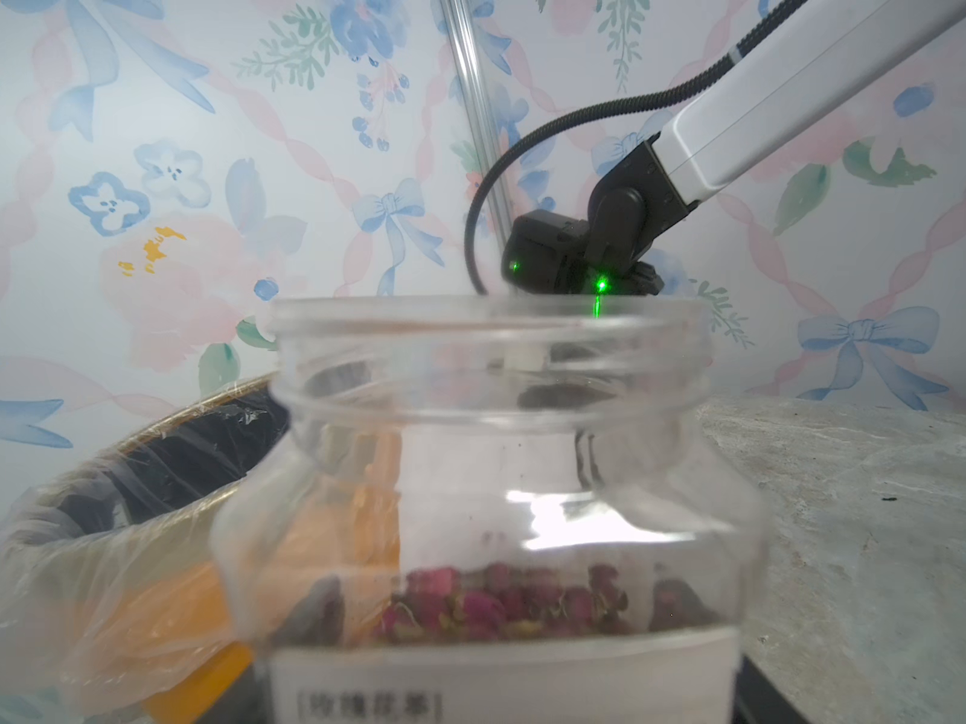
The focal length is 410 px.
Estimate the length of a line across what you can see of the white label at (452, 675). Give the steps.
Physical span ≈ 7.4 cm
Edge pixels: (270, 675), (735, 675)
Span in pixels = 735 - 270 = 465 px
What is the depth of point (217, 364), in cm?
52.2
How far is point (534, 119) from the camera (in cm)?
73.7
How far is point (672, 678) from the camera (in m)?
0.06
